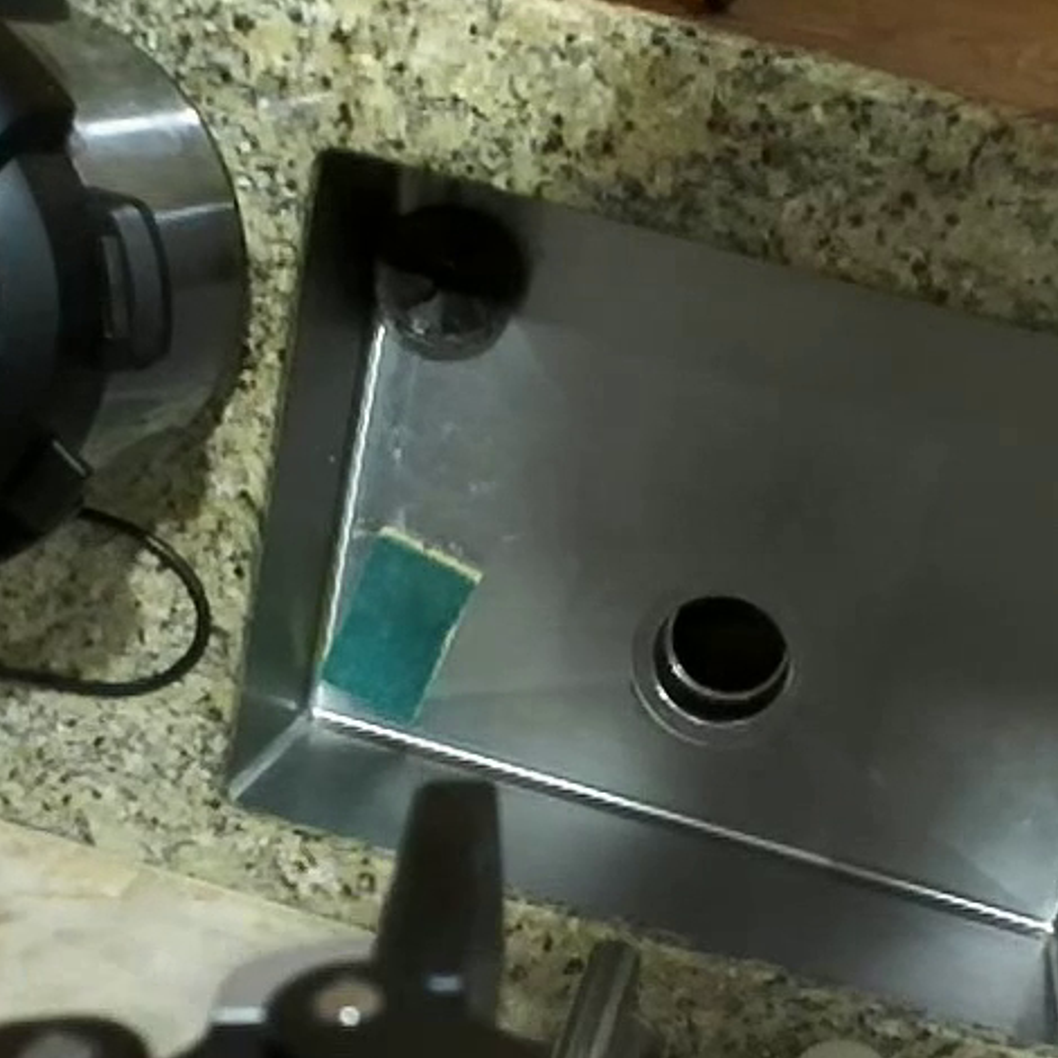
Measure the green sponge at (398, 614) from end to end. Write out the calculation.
Physical size ≈ 11.6 cm
Endpoints: (358, 704), (429, 546)
Size in pixels = √((429 - 358)² + (704 - 546)²) = 173 px
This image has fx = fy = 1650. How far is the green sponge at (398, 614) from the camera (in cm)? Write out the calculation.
Distance = focal length · physical size / size in pixels = 1650 · 11.6 / 173 = 110.6 cm
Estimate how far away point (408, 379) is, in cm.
100.9
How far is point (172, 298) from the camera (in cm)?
68.4
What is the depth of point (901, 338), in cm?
95.3
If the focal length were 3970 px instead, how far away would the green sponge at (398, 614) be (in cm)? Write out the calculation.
Distance = focal length · physical size / size in pixels = 3970 · 11.6 / 173 = 266.2 cm
